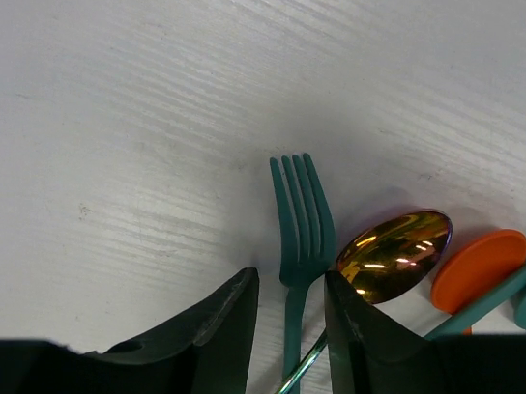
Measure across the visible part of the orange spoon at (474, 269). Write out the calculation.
Real span ~ 4.1 cm
Edge pixels: (431, 300), (524, 235)
Span in the image = sqrt((524 - 431)**2 + (300 - 235)**2) = 113 px
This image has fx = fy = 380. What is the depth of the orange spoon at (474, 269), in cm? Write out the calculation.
Distance from the camera = focal length * real span / span in the image = 380 * 4.1 / 113 = 13.8 cm
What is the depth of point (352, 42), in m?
0.121
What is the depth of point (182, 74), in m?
0.121
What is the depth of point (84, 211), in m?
0.136
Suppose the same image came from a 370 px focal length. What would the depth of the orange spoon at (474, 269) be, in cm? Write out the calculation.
Distance from the camera = focal length * real span / span in the image = 370 * 4.1 / 113 = 13.4 cm
